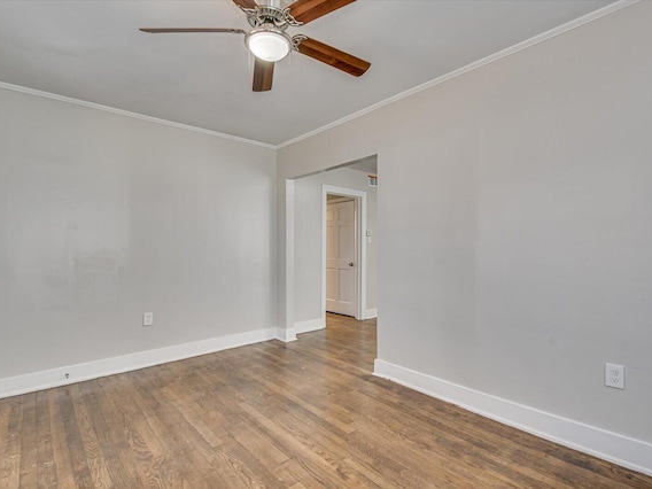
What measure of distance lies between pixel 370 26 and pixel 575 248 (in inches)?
70.3

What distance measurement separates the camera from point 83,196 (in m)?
3.16

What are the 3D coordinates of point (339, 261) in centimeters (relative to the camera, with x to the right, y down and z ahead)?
(23, 28, 585)

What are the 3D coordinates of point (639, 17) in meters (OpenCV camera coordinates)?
(1.65, -1.19, 1.75)

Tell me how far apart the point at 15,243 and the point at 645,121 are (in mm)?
4399

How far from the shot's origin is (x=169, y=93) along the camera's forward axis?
9.67 ft

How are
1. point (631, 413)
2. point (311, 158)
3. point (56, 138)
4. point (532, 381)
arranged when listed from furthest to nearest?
point (311, 158) > point (56, 138) > point (532, 381) > point (631, 413)

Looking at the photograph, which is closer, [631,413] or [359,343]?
[631,413]

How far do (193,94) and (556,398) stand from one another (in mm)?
3497

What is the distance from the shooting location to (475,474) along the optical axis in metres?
1.74

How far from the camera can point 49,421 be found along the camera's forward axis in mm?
2396

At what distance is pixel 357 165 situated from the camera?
503 centimetres

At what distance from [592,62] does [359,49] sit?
1369mm

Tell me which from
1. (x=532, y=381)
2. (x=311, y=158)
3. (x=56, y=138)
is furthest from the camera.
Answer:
(x=311, y=158)

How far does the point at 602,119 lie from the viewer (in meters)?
1.88

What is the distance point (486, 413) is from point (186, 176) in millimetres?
3551

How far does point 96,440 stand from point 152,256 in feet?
5.88

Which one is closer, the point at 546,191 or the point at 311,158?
the point at 546,191

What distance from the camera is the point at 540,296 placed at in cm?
211

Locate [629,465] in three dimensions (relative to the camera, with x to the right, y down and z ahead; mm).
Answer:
(1600, 1163, 1754)

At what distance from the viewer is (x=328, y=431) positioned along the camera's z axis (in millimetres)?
2207

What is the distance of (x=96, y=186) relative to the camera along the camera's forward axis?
3229 mm

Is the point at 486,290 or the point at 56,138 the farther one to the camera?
the point at 56,138
